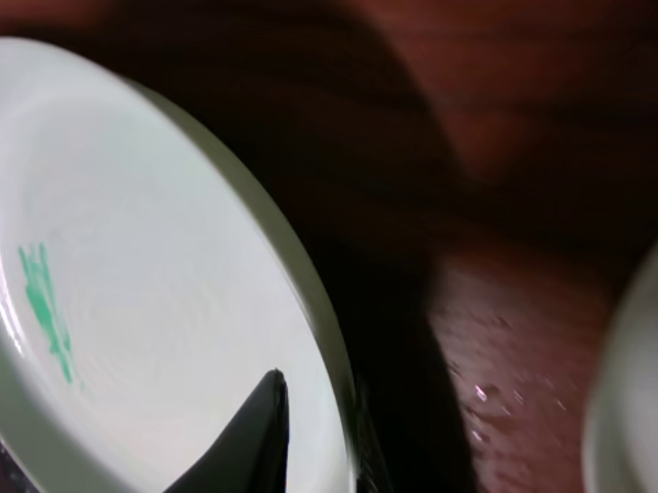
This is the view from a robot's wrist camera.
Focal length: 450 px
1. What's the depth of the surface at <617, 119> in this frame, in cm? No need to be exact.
10
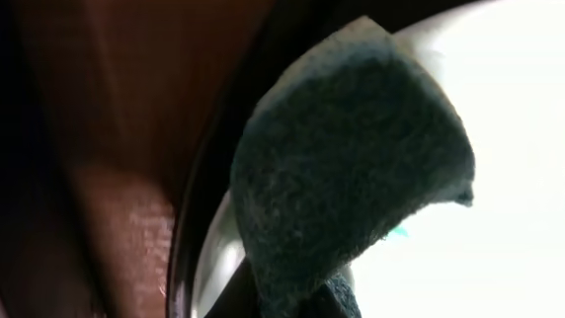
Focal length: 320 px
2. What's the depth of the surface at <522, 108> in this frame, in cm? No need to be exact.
10
